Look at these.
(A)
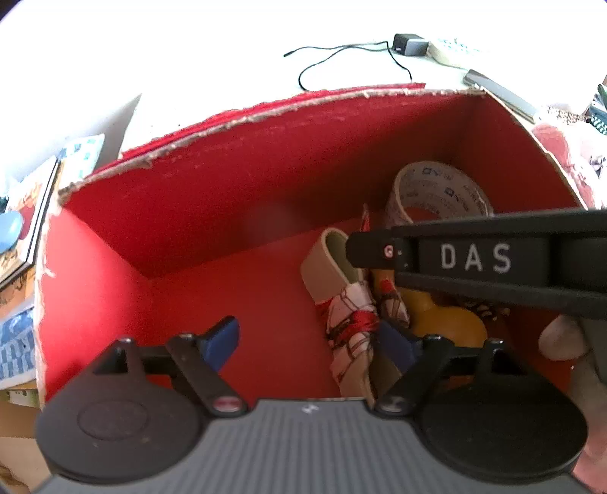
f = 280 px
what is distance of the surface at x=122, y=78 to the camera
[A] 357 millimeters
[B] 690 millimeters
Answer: [A] 357 millimeters
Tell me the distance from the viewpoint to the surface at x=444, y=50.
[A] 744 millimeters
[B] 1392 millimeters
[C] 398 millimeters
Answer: [C] 398 millimeters
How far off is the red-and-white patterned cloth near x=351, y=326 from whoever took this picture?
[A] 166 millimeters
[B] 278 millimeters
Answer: [A] 166 millimeters
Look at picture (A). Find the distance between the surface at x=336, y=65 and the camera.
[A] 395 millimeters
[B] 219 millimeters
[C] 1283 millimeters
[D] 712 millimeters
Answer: [A] 395 millimeters
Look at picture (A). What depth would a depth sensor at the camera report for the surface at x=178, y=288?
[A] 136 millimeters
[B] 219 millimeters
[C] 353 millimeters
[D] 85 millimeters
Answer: [B] 219 millimeters
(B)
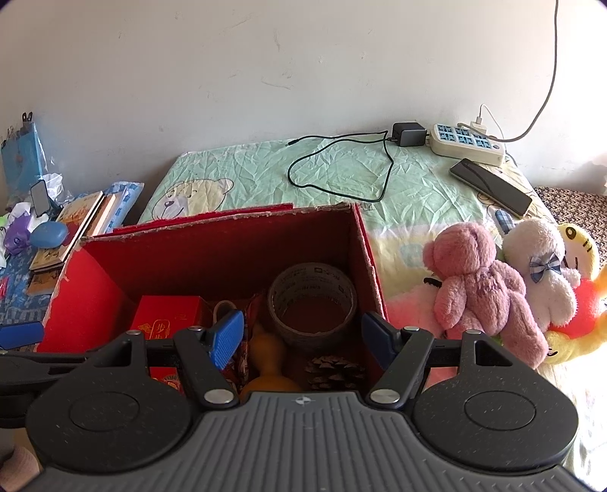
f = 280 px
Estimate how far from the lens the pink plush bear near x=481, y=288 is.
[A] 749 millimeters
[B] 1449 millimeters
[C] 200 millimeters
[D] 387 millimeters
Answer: [C] 200 millimeters
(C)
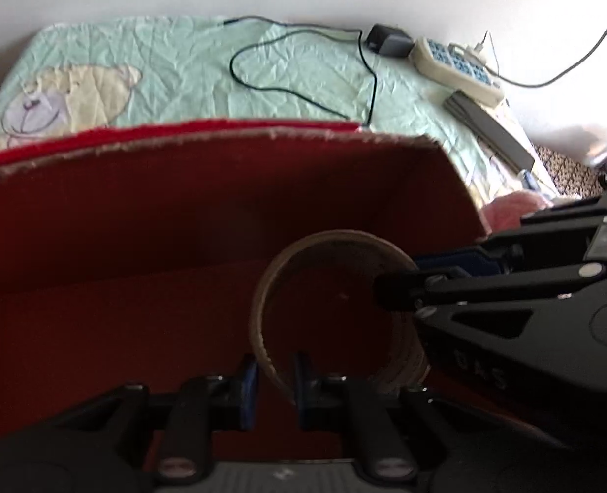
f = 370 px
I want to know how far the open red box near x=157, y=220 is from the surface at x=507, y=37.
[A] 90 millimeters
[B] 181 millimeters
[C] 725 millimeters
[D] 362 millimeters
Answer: [C] 725 millimeters
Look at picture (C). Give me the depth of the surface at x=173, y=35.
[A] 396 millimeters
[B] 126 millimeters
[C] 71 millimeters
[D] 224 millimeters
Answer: [A] 396 millimeters
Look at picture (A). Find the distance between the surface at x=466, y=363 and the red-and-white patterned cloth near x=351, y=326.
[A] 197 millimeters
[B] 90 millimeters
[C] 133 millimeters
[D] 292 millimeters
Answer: [B] 90 millimeters
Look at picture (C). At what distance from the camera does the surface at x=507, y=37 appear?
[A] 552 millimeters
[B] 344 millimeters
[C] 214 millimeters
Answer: [A] 552 millimeters
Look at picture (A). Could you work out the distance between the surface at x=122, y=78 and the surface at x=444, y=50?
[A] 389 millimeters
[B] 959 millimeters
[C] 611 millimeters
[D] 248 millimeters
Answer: [C] 611 millimeters
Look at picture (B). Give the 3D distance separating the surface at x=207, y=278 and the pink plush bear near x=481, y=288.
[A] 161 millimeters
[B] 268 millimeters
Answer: [B] 268 millimeters
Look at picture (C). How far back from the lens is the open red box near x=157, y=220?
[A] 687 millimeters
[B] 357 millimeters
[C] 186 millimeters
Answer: [C] 186 millimeters
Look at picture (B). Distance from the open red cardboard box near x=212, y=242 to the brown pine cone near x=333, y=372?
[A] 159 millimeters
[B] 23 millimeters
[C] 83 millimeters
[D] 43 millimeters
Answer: [A] 159 millimeters
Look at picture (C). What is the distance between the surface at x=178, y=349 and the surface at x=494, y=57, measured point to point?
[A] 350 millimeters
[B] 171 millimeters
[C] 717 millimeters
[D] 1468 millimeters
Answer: [C] 717 millimeters
